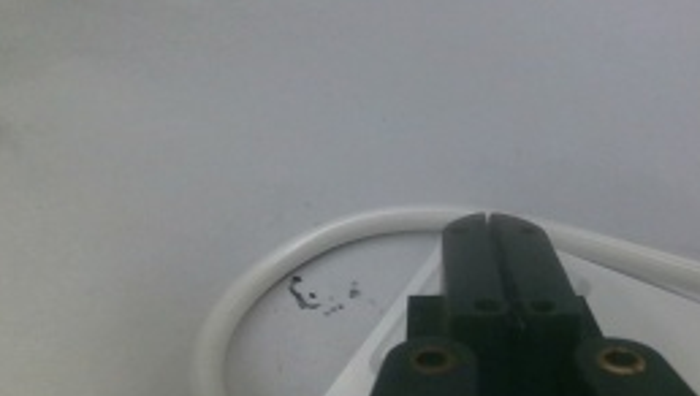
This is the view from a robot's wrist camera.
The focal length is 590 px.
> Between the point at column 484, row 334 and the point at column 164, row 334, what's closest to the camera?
The point at column 484, row 334
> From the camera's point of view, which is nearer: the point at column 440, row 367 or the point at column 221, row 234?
The point at column 440, row 367
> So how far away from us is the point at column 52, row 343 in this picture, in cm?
About 15.5 cm
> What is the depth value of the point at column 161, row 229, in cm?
About 17.8 cm
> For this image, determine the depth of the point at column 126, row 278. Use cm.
About 16.7 cm
